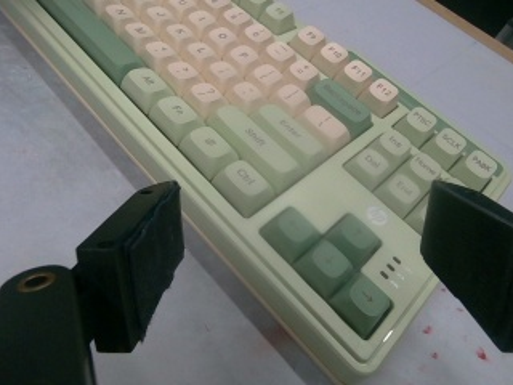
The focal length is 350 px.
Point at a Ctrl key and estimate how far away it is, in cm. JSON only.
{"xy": [239, 182], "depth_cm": 14.6}
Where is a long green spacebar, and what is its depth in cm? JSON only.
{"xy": [114, 56], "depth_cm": 17.1}
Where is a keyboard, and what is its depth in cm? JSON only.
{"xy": [254, 113], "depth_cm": 17.3}
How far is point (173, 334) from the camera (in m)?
0.13
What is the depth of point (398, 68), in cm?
29.6
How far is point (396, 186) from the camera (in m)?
0.16
